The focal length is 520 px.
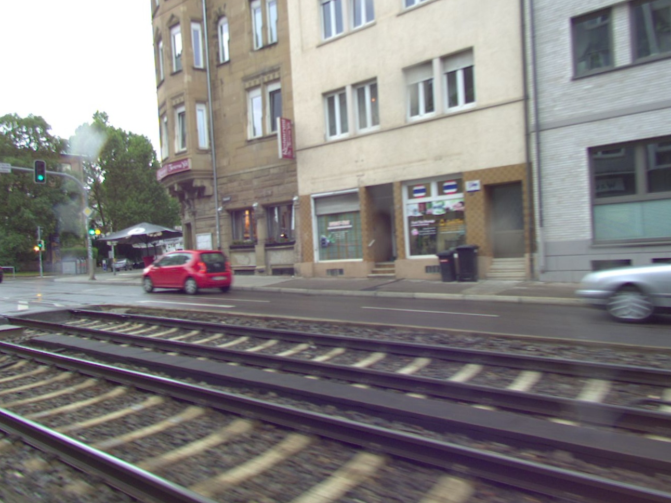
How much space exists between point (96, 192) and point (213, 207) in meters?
60.7

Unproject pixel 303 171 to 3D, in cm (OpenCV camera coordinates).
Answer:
(-124, -297, 1974)

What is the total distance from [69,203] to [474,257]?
45501 millimetres

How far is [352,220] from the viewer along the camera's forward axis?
62.0 ft

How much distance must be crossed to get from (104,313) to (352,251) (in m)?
9.11

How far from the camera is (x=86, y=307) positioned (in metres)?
13.5

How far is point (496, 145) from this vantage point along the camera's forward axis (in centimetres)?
1559

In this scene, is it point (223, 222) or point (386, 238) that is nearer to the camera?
point (386, 238)

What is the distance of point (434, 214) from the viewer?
17.0 m

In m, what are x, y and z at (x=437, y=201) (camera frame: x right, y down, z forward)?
(3.22, -1.54, 16.92)

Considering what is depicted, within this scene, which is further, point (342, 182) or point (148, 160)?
point (148, 160)

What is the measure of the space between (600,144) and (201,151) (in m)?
15.4

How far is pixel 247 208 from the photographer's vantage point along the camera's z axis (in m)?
21.6

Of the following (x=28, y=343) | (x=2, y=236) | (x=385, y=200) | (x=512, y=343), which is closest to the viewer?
(x=512, y=343)

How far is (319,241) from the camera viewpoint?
19.8 meters

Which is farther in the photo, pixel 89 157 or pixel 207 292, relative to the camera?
pixel 89 157

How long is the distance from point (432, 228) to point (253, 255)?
791 cm

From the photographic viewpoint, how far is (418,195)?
682 inches

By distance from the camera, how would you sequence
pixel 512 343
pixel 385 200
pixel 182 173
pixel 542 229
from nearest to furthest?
pixel 512 343 < pixel 542 229 < pixel 385 200 < pixel 182 173

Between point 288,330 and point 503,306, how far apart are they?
6.03 meters

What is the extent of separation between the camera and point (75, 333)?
9.30 meters

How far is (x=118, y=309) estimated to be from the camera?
12.4m

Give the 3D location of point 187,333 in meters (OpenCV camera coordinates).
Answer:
(-2.78, 1.51, 9.52)
